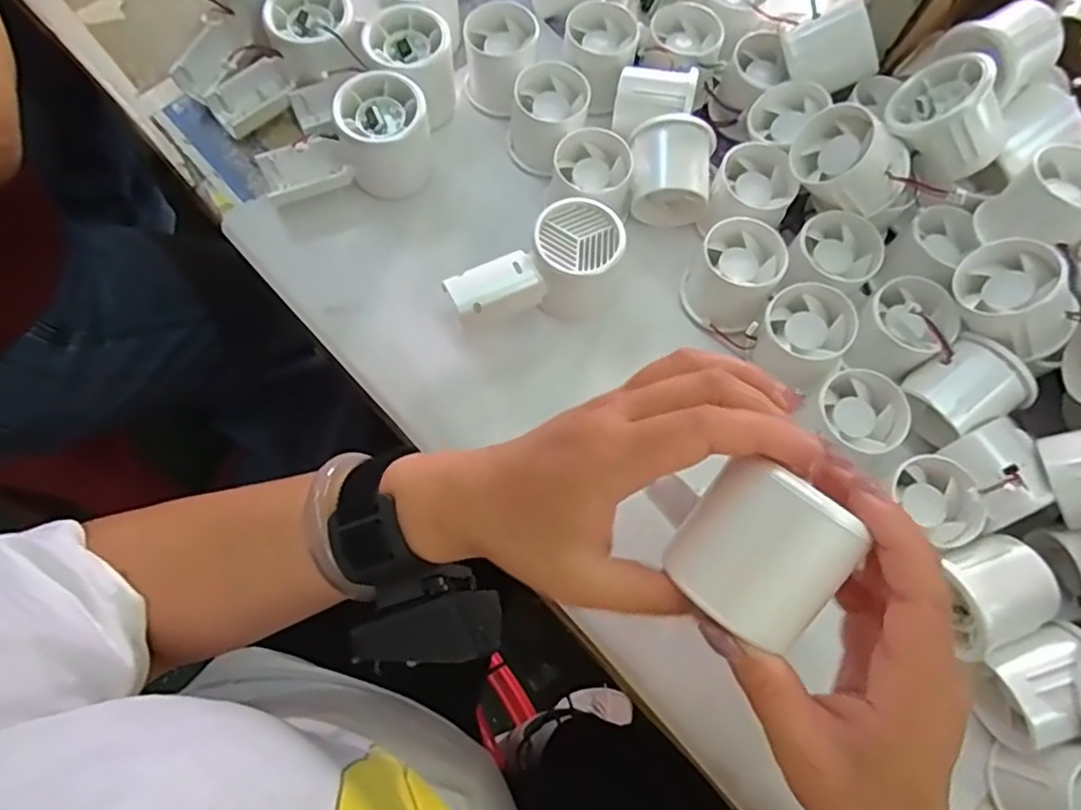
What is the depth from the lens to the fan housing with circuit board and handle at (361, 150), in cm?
43.0
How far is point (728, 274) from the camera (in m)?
0.393
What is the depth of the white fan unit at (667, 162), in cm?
44.0
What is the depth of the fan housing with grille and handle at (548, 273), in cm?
40.7
